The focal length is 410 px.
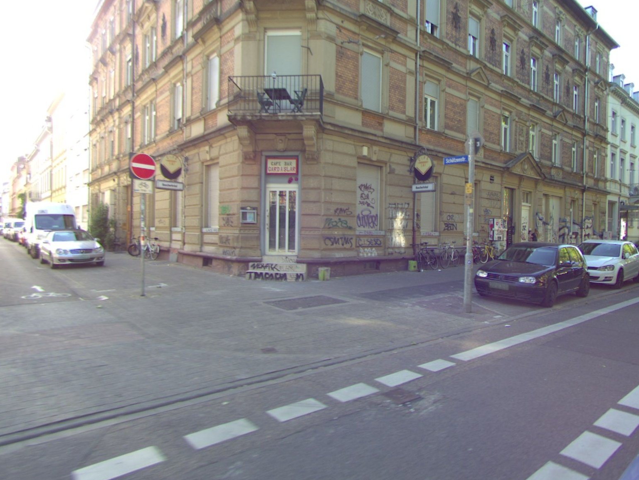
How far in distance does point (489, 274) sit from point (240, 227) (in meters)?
7.48

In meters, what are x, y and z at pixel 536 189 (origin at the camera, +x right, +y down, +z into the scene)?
(12.15, -2.72, 22.73)

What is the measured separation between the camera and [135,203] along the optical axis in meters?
22.6

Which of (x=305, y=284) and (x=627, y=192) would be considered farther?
(x=627, y=192)

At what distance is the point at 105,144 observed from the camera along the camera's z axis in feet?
88.4

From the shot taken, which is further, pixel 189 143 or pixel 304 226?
pixel 189 143

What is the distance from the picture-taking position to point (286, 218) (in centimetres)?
1324

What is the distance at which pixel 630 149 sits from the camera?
3347 cm

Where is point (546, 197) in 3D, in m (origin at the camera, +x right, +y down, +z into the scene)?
(13.55, -2.41, 24.17)

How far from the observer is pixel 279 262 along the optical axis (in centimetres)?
1284

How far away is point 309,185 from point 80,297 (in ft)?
22.0

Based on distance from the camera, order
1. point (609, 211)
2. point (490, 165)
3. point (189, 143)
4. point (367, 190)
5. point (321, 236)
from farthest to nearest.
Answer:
1. point (609, 211)
2. point (490, 165)
3. point (189, 143)
4. point (367, 190)
5. point (321, 236)

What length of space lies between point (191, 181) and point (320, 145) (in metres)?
5.86

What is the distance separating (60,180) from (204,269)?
3778 centimetres

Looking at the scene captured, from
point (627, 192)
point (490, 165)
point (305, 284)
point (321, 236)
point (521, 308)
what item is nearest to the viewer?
point (521, 308)

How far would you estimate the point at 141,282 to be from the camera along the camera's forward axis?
11679 millimetres

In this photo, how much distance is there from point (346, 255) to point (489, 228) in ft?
31.0

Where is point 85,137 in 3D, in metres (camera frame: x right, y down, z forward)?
(-18.93, -8.01, 33.92)

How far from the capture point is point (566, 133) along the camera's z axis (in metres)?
25.2

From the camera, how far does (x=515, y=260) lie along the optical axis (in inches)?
392

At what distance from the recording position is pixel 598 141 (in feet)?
92.6

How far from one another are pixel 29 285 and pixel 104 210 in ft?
58.1

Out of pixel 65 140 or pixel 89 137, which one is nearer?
pixel 89 137
